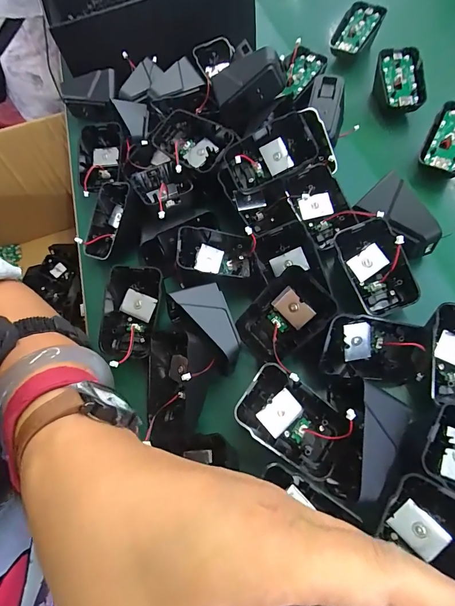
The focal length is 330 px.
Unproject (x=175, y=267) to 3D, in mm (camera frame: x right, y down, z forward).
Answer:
(-46, -31, 297)

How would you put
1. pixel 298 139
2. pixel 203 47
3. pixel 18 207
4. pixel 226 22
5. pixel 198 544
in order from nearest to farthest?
pixel 198 544
pixel 298 139
pixel 203 47
pixel 226 22
pixel 18 207

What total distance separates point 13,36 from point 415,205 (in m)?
0.803

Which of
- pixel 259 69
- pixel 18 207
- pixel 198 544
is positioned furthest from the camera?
pixel 18 207

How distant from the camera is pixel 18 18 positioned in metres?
0.615

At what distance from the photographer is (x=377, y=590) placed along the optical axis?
0.096 m

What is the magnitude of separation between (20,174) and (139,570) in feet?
2.291

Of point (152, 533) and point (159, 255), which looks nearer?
point (152, 533)

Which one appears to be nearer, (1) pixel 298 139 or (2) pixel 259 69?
(1) pixel 298 139

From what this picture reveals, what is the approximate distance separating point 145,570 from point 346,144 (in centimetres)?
38.5

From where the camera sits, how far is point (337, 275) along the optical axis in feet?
0.934

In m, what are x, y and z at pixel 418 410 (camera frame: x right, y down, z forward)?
(0.129, 0.073, 0.225)

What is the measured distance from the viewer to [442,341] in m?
0.224

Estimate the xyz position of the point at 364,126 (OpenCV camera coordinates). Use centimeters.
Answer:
(14.5, -18.7, 35.3)

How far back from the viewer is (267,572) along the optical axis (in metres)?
0.093

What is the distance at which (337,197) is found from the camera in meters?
0.286

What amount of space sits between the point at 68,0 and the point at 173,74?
23.2cm

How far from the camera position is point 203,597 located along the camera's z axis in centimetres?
9.2

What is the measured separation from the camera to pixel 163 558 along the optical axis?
94mm

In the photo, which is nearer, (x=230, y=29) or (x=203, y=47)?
(x=203, y=47)

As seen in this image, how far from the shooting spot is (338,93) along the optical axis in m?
0.333

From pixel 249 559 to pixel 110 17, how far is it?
51.0 cm

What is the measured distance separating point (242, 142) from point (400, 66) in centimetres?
23.0
